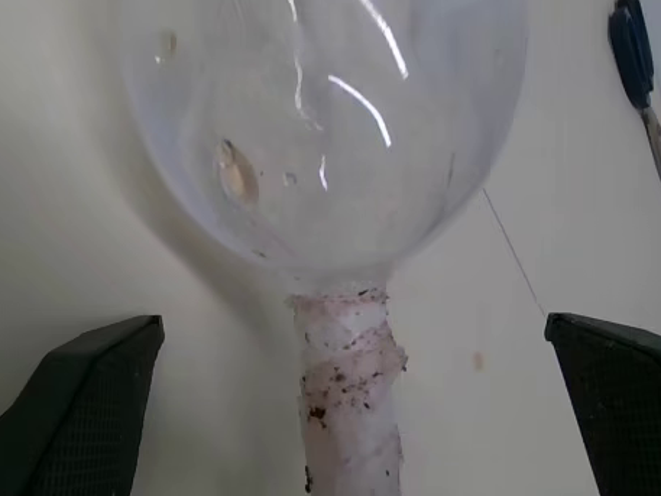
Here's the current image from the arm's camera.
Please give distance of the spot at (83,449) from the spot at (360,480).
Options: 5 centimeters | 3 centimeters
5 centimeters
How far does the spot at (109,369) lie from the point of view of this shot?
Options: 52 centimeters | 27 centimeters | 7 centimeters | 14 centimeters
7 centimeters
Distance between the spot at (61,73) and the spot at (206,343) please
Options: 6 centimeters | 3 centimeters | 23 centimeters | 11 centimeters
6 centimeters
